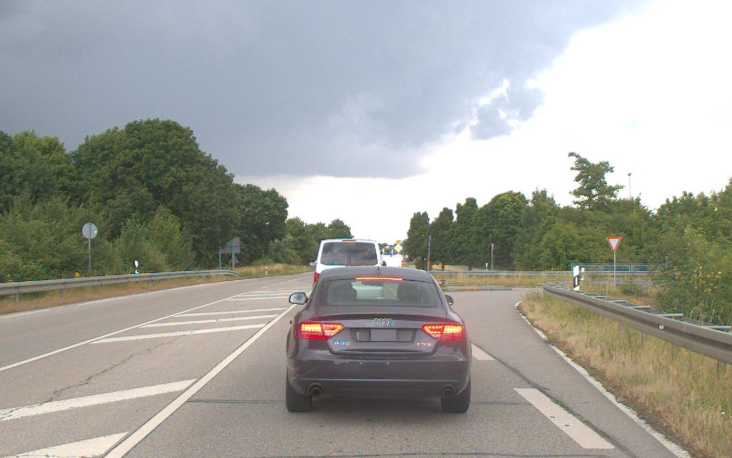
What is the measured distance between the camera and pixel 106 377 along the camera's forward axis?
35.2ft

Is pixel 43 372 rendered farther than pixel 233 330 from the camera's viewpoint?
No

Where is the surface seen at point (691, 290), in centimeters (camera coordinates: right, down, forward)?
(1299, 234, 3392)

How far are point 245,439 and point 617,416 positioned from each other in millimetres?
3673

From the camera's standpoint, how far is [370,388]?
7.55 metres

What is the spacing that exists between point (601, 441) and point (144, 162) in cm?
6344

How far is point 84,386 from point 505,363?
19.2 ft

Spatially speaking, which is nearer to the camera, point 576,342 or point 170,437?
point 170,437

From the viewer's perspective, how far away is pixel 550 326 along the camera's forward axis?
18.6 meters

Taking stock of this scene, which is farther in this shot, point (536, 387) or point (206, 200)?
point (206, 200)

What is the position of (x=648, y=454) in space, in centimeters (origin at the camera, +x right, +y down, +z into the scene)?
(225, 171, 674)

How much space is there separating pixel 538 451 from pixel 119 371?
652cm

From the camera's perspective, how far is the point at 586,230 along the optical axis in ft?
225

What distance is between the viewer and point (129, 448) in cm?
673

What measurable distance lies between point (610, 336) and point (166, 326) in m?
9.50

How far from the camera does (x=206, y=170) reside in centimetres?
6817

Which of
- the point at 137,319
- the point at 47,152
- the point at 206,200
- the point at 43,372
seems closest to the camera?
the point at 43,372

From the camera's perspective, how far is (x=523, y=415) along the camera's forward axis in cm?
836

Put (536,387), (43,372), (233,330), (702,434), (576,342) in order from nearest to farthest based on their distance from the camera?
(702,434), (536,387), (43,372), (576,342), (233,330)

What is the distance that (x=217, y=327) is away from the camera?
1847 centimetres

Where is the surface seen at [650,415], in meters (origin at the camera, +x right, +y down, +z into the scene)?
(2.78, 1.73, 8.29)

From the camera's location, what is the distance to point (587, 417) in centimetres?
820

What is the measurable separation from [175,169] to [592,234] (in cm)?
3332
